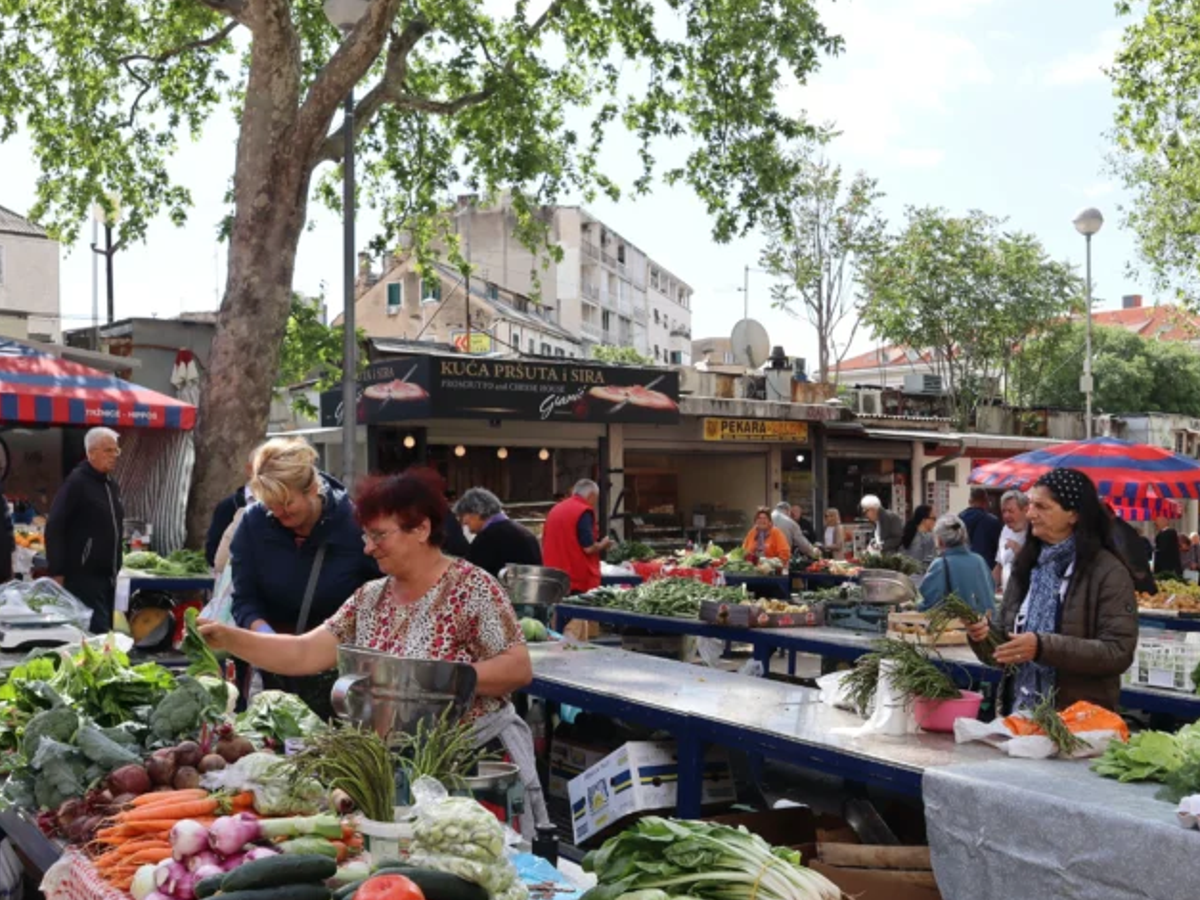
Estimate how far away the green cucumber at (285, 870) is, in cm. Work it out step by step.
Edges: (223, 876), (337, 865)
Physical size ≈ 21.6 cm
Size in the image = √((337 − 223)² + (876 − 865)²) = 115 px
Focal length ≈ 1300 px
Distance from the camera = focal length × physical size ÷ size in the image = 1300 × 21.6 ÷ 115 = 244.2 cm
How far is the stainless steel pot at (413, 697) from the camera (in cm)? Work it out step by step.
Edges: (333, 687), (470, 707)
Physical size ≈ 37.7 cm
Size in the image = √((470 − 333)² + (707 − 687)²) = 138 px
Distance from the camera = focal length × physical size ÷ size in the image = 1300 × 37.7 ÷ 138 = 355.1 cm
